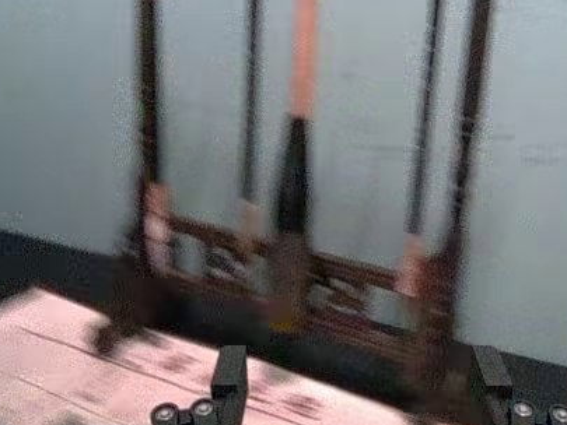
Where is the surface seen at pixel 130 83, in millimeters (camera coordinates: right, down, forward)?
(-160, -137, 592)

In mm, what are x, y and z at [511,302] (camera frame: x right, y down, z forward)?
(189, 75, 445)

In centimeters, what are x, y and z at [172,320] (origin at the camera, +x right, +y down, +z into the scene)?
(-9.7, 9.6, 50.2)

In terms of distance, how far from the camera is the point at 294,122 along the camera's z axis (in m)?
0.34

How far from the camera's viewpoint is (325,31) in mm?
473

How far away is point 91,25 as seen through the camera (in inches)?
23.60

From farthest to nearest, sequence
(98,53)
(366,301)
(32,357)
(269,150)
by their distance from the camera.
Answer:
(98,53), (269,150), (32,357), (366,301)

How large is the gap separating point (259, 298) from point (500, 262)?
0.20 metres

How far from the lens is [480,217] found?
0.44 metres

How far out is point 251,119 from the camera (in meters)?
0.36

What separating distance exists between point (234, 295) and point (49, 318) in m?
0.19

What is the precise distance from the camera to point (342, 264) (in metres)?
0.36

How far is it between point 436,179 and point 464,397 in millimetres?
174

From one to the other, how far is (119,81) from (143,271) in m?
0.24

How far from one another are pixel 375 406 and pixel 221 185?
271 millimetres

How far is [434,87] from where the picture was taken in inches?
11.73

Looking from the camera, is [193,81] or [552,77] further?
[193,81]

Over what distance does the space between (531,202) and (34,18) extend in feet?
1.84

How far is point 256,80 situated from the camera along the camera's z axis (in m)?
0.36

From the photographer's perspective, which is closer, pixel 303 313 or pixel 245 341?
pixel 303 313

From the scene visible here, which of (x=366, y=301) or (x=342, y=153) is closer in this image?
(x=366, y=301)

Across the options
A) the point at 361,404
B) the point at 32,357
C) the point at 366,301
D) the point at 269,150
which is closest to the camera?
the point at 366,301

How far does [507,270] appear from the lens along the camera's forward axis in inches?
17.38
